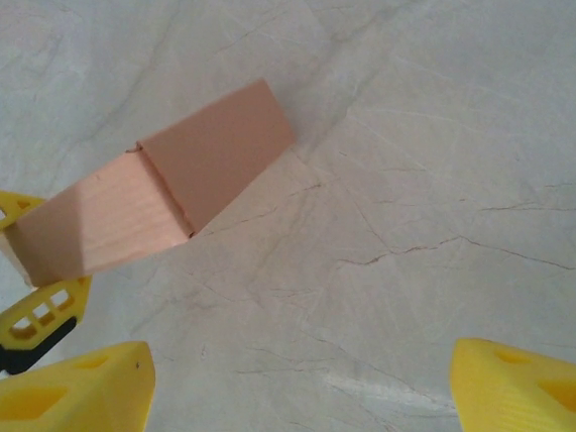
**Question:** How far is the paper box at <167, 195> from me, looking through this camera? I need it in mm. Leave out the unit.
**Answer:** 149

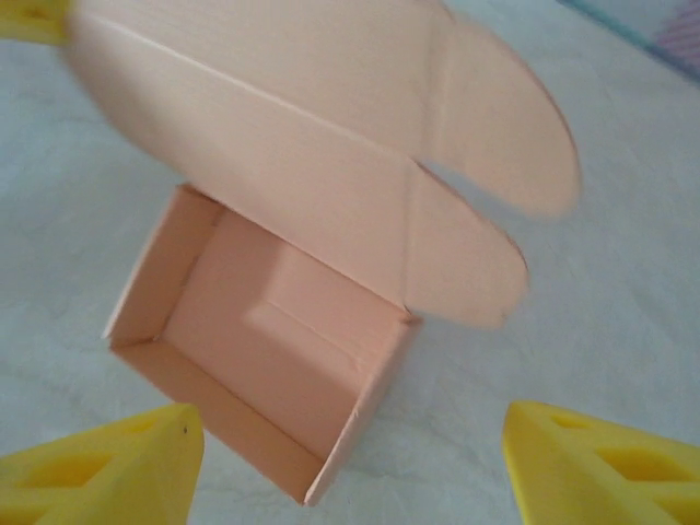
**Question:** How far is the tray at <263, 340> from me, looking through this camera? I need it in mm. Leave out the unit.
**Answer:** 271

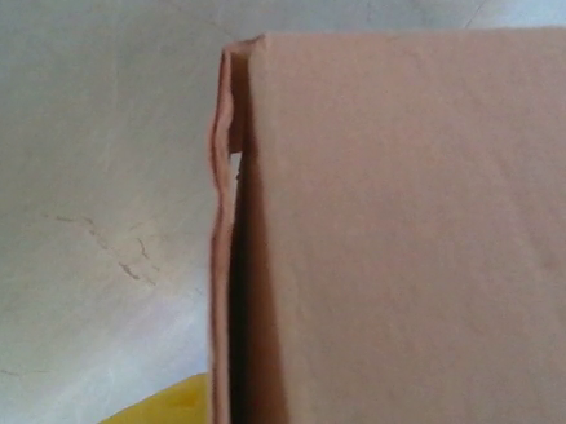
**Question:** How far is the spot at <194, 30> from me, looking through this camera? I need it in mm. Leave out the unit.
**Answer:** 64

